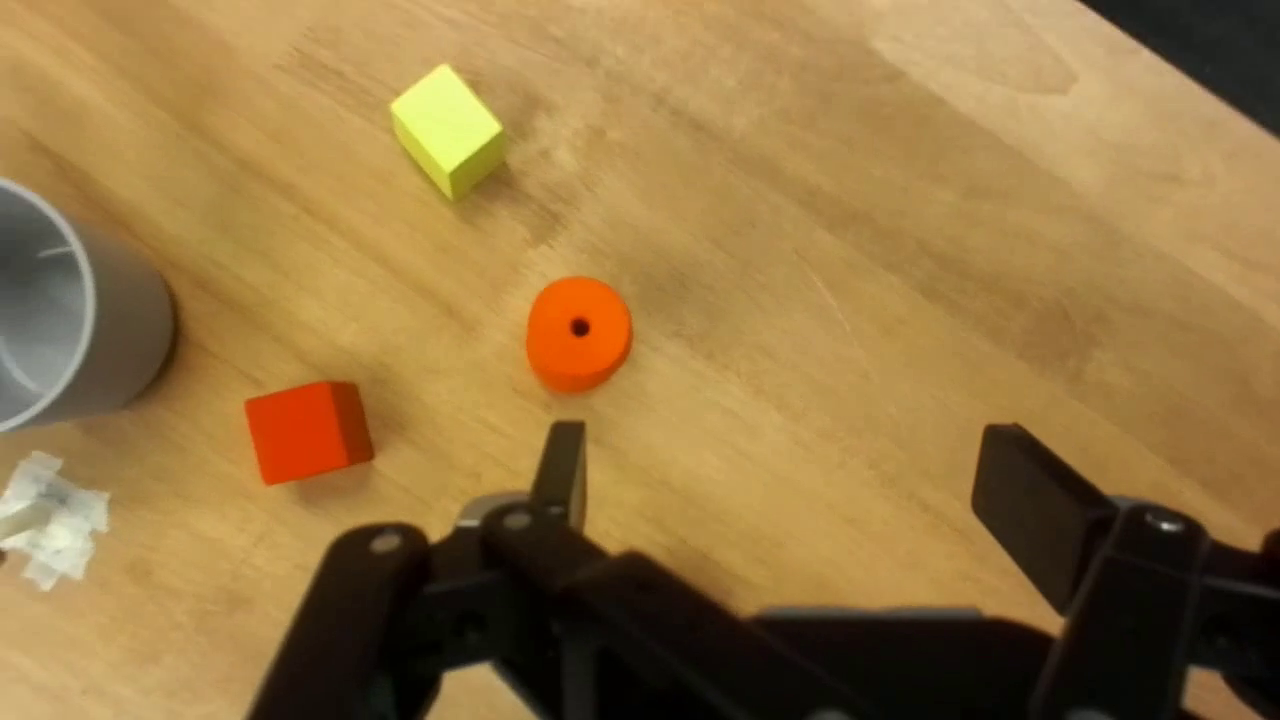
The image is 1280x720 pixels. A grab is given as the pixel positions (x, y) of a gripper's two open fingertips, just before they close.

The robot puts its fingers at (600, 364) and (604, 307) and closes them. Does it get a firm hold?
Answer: No

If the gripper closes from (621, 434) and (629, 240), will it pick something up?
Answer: Yes

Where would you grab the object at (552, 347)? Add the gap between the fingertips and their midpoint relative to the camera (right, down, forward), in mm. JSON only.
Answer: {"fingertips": [[515, 369], [648, 301]], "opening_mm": 59, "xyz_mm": [-24, -12, 290]}

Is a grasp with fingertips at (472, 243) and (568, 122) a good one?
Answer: No

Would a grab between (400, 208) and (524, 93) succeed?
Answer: Yes

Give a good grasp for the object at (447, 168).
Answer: [[401, 185], [506, 99]]

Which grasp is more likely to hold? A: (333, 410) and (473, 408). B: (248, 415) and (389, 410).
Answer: B

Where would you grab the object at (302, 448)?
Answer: [[236, 446], [404, 414]]

